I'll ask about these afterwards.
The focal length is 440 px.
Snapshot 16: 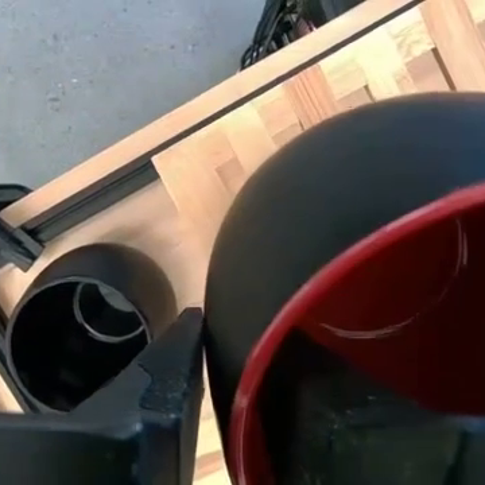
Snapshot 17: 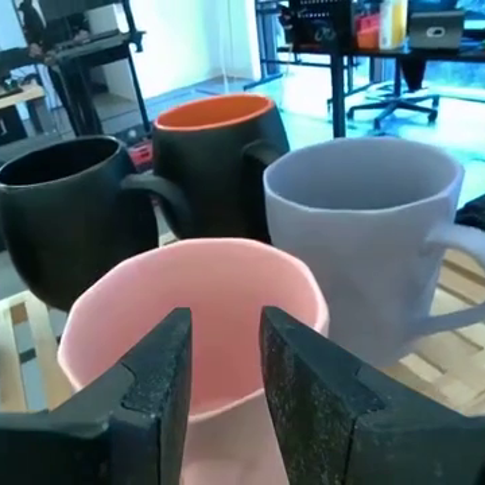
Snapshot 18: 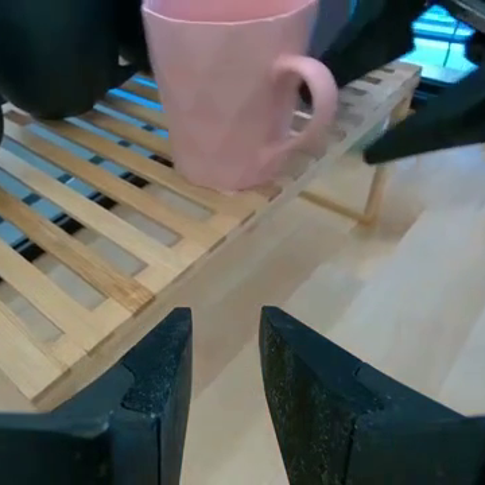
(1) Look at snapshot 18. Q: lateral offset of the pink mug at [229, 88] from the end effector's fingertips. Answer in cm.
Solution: right by 1.2 centimeters
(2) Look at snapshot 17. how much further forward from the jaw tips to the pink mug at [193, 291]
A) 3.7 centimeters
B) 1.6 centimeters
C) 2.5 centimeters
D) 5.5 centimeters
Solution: D) 5.5 centimeters
